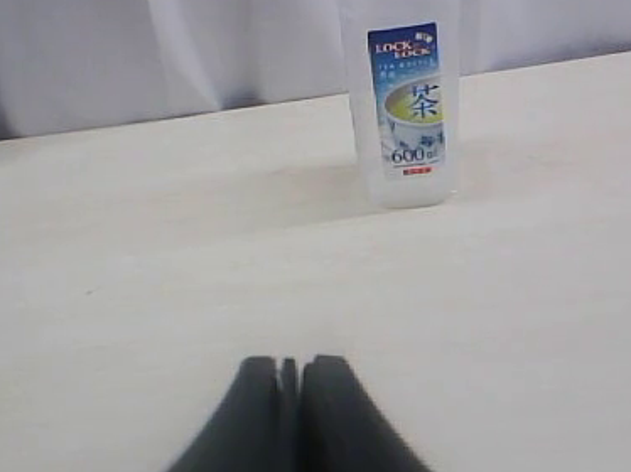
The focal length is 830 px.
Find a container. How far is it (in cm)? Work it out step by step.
Position in the image: (410, 69)
Opposite edges: (343, 49), (460, 57)
Size in the image = √((460 − 343)² + (57 − 49)²) = 117 px
True size ≈ 6.7 cm
Depth = focal length × true size / size in the image = 830 × 6.7 / 117 = 47.5 cm
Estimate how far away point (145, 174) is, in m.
0.602
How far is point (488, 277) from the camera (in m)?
0.451
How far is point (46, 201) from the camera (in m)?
0.585
